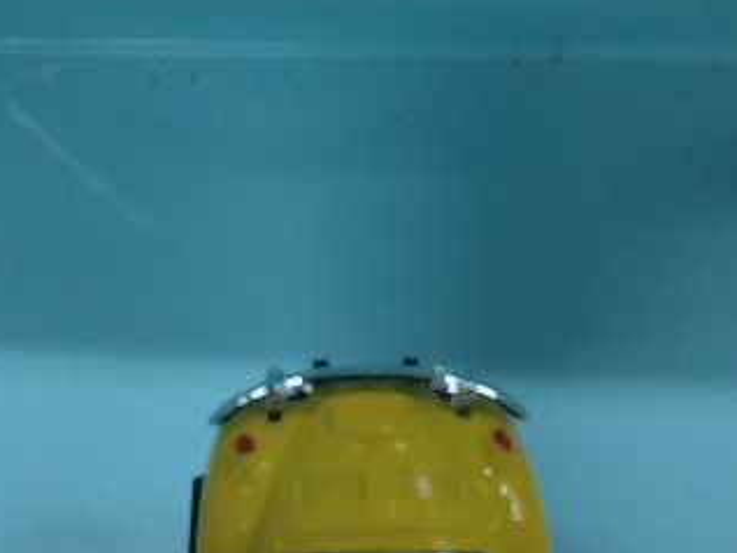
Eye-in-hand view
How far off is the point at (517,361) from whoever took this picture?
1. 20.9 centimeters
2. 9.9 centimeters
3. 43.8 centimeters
1
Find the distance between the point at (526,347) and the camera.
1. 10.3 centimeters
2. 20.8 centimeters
2
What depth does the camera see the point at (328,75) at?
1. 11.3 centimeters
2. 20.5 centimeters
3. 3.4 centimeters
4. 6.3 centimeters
2
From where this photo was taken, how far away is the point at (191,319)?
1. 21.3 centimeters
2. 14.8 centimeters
1
